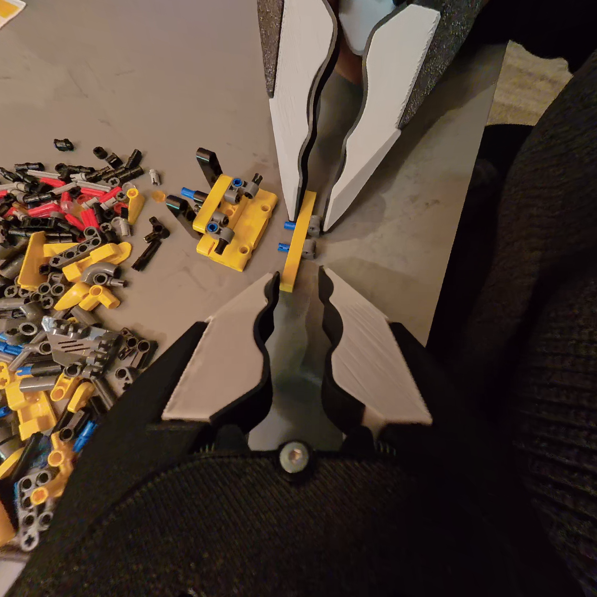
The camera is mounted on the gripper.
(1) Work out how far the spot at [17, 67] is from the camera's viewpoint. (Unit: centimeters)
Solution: 19.7 cm.
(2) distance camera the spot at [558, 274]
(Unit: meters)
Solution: 0.121 m.
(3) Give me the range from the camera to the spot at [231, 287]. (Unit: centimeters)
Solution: 15.8 cm.
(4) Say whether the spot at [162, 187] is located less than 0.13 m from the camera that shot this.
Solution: No.
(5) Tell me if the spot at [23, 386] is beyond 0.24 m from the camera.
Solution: No.
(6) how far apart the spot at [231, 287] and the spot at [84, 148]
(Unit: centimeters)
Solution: 15.2 cm.
